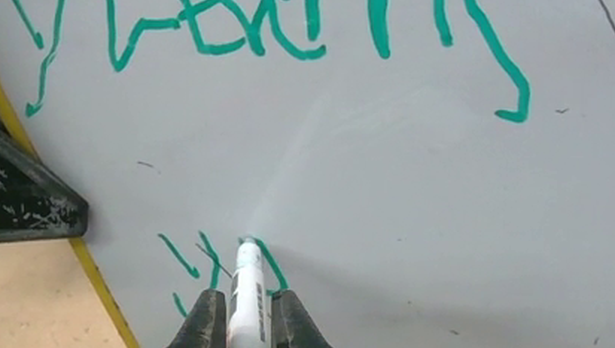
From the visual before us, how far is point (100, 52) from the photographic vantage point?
0.616ft

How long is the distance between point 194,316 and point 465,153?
3.56 inches

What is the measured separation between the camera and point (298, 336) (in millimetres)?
114

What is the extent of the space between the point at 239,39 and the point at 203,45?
0.011 meters

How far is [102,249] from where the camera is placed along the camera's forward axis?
0.760 feet

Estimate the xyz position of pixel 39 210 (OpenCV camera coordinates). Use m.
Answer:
(-0.089, 0.012, 0.207)

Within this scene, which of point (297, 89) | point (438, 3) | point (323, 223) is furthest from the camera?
point (323, 223)

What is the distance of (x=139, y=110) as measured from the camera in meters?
0.196

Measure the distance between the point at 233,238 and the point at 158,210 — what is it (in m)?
0.027

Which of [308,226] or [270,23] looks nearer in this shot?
[270,23]

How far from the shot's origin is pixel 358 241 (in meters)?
0.207

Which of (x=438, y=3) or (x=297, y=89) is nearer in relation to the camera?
(x=438, y=3)

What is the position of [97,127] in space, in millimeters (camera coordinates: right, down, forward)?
(-67, -15, 202)

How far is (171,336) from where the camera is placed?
25.5cm

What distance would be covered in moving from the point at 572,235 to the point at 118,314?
0.552 feet

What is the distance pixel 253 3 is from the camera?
17.1 centimetres

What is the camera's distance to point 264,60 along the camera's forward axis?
0.179 metres

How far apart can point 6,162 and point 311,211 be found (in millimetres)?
97

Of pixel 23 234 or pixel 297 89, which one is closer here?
pixel 297 89

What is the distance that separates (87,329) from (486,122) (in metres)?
0.246

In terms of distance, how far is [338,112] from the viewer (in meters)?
0.183

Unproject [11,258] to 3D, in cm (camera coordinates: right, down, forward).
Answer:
(-18.2, 5.1, 38.0)

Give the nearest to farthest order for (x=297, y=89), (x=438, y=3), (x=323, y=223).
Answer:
(x=438, y=3) < (x=297, y=89) < (x=323, y=223)
